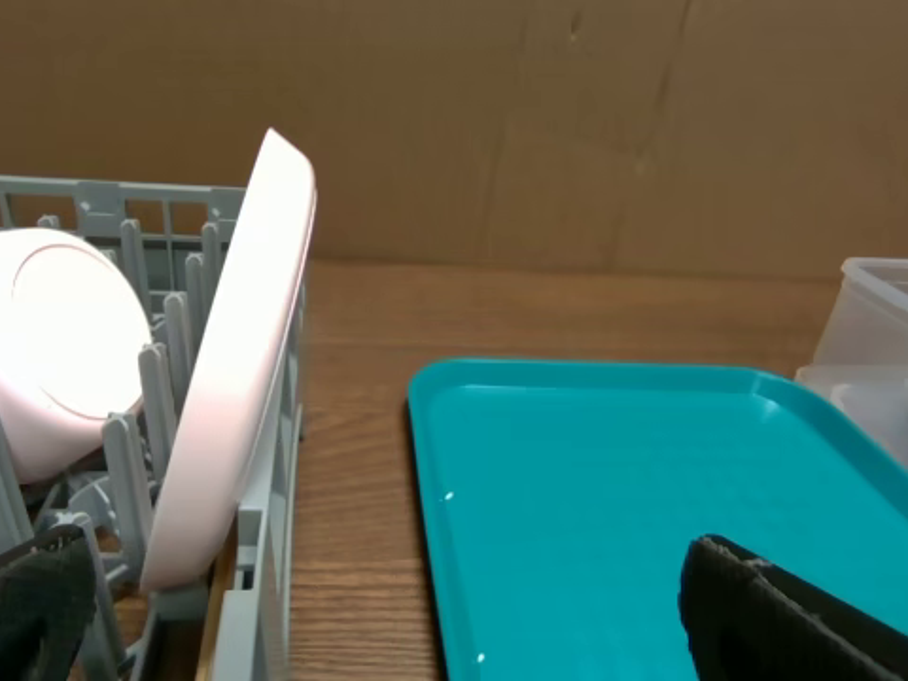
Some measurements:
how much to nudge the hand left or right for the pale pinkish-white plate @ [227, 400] Left: 4.5 cm.
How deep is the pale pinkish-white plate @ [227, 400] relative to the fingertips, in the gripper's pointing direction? 7.6 cm.
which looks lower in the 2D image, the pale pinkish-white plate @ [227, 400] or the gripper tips The gripper tips.
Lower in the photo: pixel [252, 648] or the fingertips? Pixel [252, 648].
